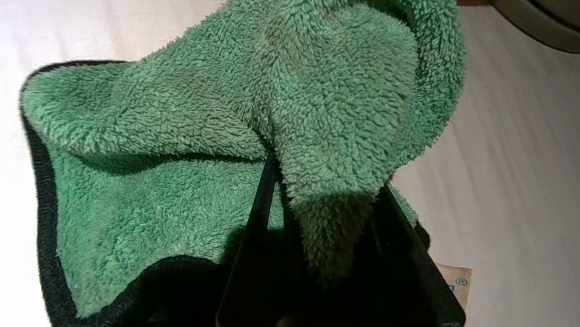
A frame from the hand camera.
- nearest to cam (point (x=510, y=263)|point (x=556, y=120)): point (x=510, y=263)
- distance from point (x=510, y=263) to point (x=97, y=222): 187 mm
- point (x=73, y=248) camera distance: 123 mm
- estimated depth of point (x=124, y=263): 120 mm
